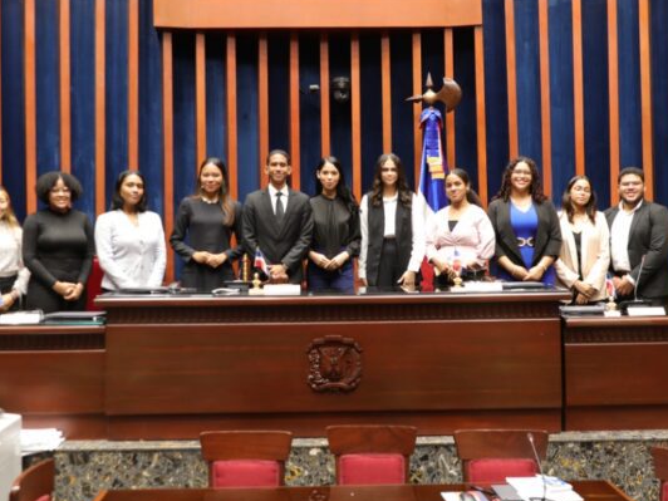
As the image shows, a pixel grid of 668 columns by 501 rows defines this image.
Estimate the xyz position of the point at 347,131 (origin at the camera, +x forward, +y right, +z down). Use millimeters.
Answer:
(7421, 109, -980)

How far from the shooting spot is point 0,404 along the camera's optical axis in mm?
4373

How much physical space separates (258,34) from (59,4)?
1.53 metres

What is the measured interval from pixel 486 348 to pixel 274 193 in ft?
5.45

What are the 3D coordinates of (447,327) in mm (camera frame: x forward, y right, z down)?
(4391, 547, 367)

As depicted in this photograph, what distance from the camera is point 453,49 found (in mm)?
7232

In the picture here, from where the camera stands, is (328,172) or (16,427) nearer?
(16,427)

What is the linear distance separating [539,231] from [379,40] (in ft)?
8.83

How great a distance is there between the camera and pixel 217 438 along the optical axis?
3597 mm

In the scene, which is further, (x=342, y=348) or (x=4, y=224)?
(x=4, y=224)

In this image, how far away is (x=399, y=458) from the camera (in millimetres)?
3605

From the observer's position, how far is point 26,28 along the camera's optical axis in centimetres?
680

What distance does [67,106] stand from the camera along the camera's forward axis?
22.5ft

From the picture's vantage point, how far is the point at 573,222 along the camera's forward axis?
5550mm

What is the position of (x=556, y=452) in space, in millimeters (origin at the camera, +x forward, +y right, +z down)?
(4299, 1045, 945)

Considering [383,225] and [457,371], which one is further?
[383,225]

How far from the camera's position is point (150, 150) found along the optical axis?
7.15 m

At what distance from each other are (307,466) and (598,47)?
4.43 m

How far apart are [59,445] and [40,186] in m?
1.58

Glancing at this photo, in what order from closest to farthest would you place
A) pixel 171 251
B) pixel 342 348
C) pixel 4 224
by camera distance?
1. pixel 342 348
2. pixel 4 224
3. pixel 171 251

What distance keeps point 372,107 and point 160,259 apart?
8.89 ft

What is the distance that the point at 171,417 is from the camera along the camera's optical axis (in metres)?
4.38

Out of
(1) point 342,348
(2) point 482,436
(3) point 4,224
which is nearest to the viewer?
(2) point 482,436
